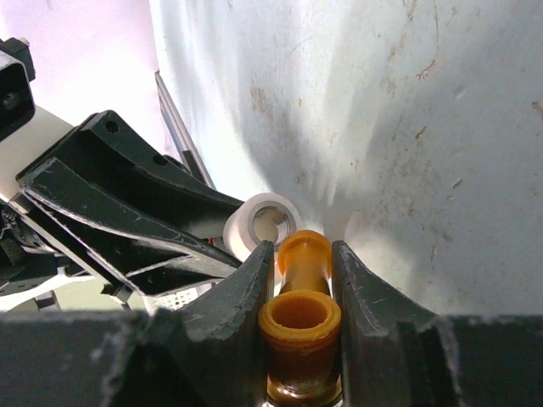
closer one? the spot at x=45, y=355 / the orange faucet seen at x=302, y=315 That's the spot at x=45, y=355.
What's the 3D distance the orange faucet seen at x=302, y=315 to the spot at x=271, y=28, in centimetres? Roughly 14.7 cm.
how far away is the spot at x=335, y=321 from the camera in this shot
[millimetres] Somewhere near 95 mm.
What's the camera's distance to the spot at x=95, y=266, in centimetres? It's 22.7 cm away.
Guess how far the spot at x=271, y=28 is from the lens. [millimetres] Around 187 mm.
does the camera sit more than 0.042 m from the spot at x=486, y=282 Yes.
